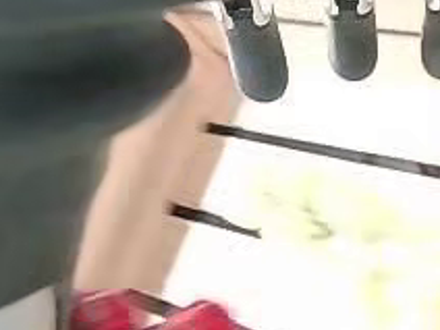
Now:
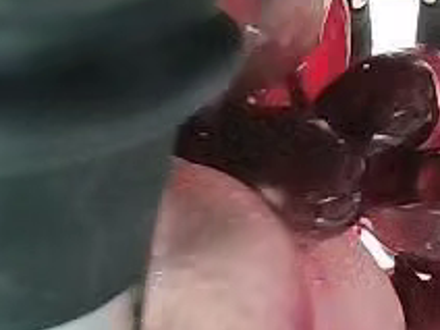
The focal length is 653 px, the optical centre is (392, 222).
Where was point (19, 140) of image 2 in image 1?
on the gripper
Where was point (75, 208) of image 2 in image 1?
on the gripper
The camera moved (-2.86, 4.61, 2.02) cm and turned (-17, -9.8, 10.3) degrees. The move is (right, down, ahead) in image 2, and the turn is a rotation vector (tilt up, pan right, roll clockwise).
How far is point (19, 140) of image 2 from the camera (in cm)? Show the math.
Match in image 1: it moves with the camera, so can't triangulate
Depth ≈ 6.1 cm
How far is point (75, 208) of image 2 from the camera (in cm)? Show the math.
Match in image 1: it moves with the camera, so can't triangulate
Depth ≈ 7.1 cm
